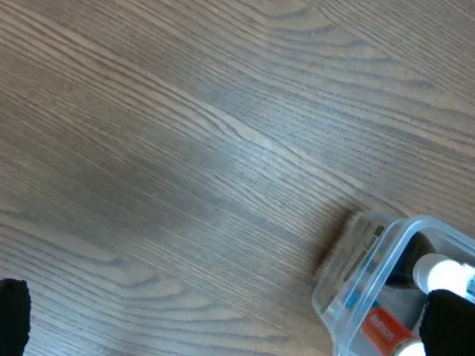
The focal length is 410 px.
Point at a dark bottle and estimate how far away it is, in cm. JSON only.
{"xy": [418, 247], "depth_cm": 32.3}
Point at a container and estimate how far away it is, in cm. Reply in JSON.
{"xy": [356, 266], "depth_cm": 34.1}
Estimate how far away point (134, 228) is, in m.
0.372
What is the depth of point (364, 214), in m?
0.395
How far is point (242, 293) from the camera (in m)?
0.388
